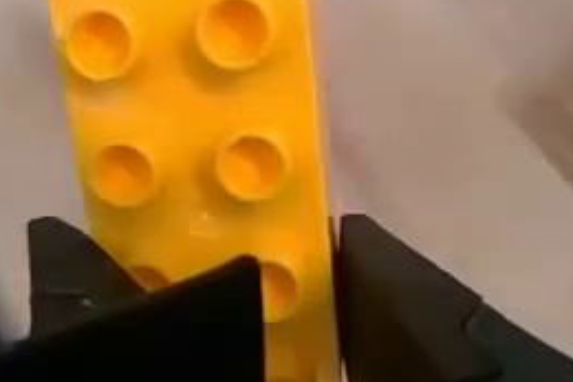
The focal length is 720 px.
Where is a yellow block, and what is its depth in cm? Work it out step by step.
Location: (184, 43)
Opposite edges: (88, 212), (325, 186)
Size in pixels = √((325 - 88)² + (212 - 186)²) = 238 px
Real size ≈ 3.3 cm
Depth = focal length × real size / size in pixels = 720 × 3.3 / 238 = 10.0 cm
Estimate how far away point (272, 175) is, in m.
0.094
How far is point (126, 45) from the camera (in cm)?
9.4
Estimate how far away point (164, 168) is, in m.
0.096
